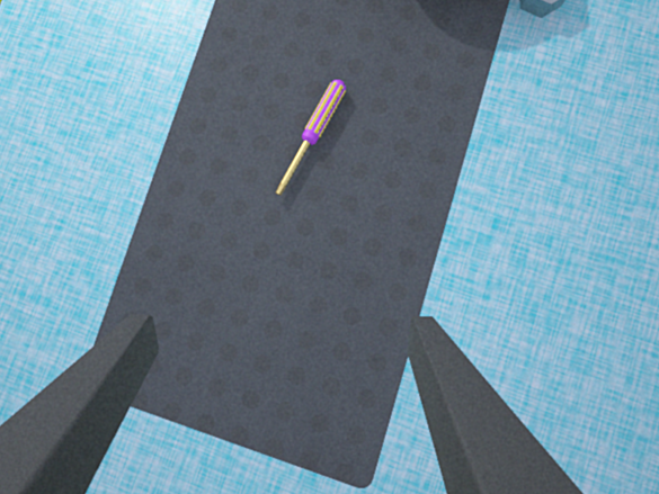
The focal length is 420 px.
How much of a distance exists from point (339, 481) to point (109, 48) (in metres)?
0.481

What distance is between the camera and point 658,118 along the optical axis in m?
0.391

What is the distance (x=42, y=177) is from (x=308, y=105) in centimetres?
27.9

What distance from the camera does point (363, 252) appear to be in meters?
0.390

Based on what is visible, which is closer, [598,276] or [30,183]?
[598,276]

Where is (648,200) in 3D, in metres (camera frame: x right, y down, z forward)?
(0.289, -0.042, 0.383)

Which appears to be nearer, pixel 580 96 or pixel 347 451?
pixel 347 451

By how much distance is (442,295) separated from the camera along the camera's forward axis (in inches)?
15.05

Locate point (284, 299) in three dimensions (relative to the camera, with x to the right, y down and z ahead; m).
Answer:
(-0.042, 0.050, 0.389)

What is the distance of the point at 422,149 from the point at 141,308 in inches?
12.21

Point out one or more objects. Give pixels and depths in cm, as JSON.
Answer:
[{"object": "nut", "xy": [540, 0], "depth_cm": 39.0}, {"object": "screwdriver", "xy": [315, 126], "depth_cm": 39.1}]

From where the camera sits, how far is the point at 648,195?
383 millimetres

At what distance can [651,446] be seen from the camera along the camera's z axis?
0.359m

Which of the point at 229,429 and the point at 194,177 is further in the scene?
the point at 194,177

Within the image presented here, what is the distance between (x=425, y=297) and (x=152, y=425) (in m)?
0.279

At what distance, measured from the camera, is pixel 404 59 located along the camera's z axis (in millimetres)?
410

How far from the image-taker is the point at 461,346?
0.376 meters

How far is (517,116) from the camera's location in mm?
398
